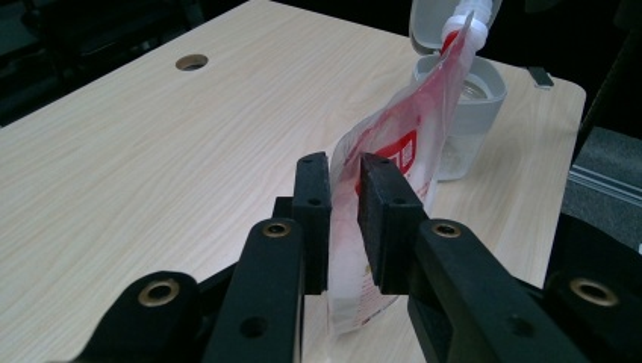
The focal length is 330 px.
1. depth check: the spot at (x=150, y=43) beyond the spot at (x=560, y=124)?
yes
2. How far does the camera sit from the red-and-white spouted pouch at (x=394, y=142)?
approx. 11.5 cm
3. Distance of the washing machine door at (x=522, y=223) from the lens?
not in frame
